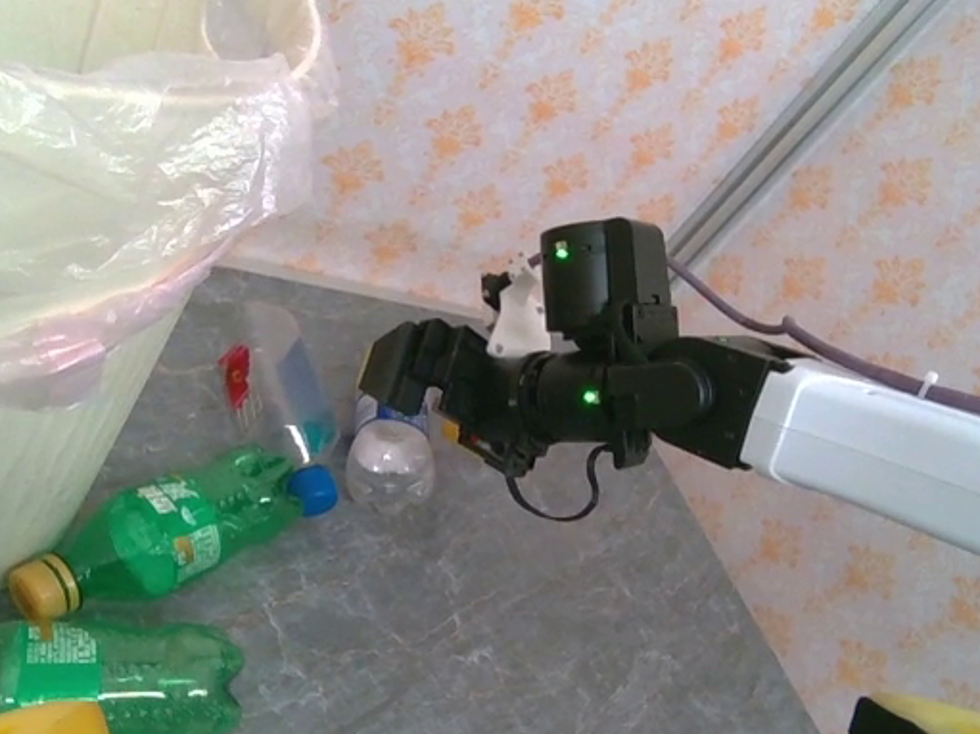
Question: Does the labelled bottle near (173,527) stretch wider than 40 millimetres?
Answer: yes

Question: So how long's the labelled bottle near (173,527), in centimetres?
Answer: 16.3 centimetres

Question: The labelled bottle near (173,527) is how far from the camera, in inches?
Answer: 15.5 inches

